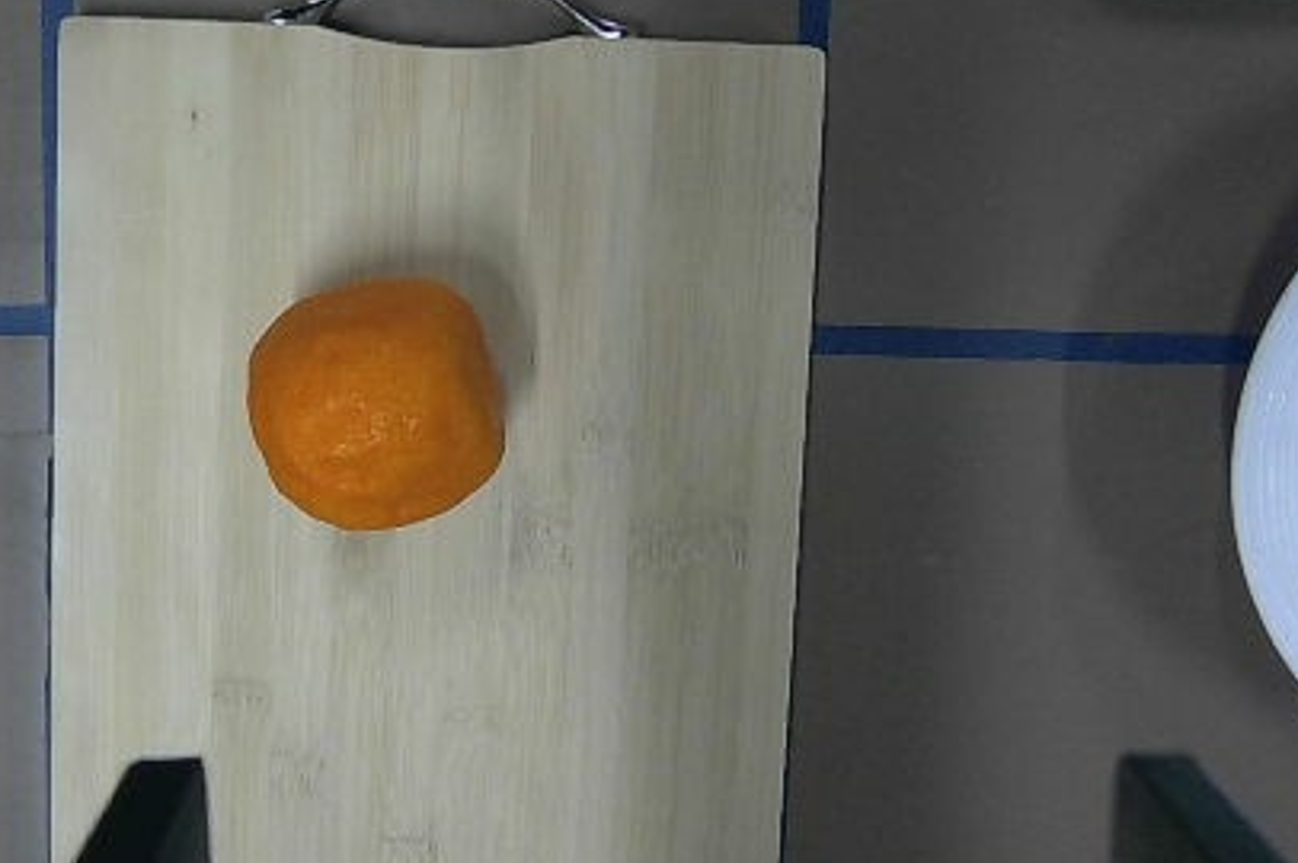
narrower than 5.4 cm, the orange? no
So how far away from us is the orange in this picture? 41.6 cm
